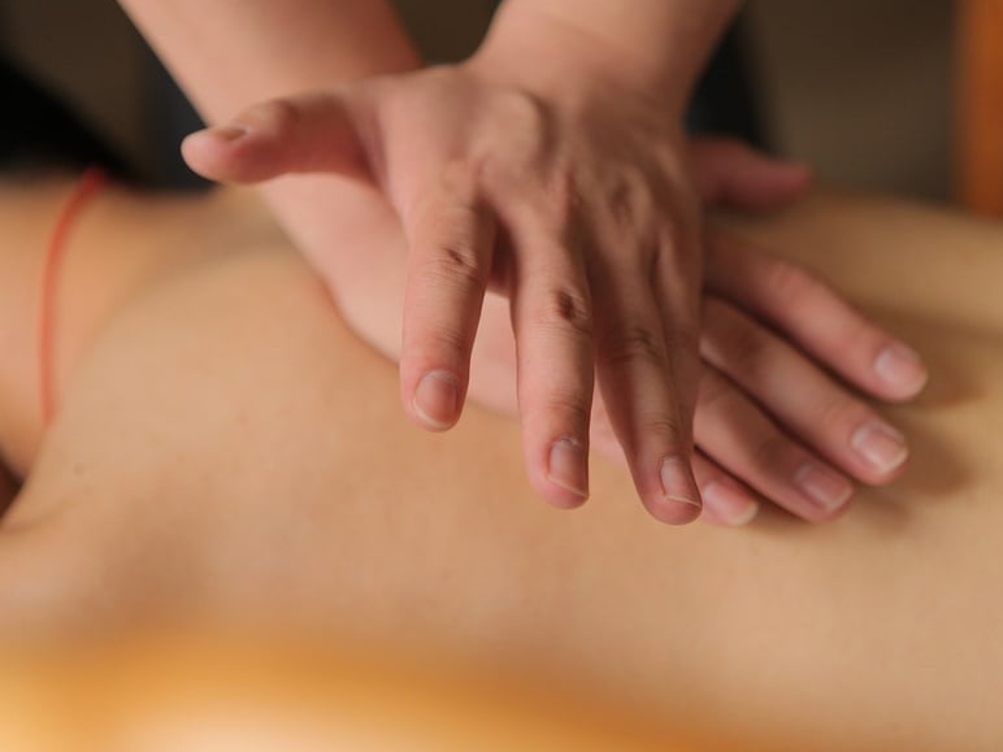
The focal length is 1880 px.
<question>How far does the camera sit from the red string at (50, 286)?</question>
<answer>69.5 cm</answer>
